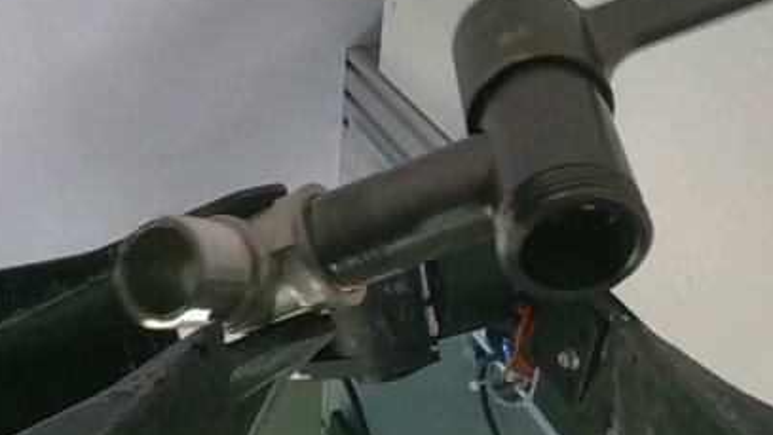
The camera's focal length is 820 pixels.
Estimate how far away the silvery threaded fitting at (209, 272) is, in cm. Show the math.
Real span ≈ 3.5 cm
Edges: (118, 292), (309, 251)
Span in pixels = √((309 − 118)² + (292 − 251)²) = 195 px
Depth = focal length × real span / span in pixels = 820 × 3.5 / 195 = 14.7 cm
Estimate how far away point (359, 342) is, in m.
0.474
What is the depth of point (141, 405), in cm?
10.2
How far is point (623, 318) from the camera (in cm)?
46.6
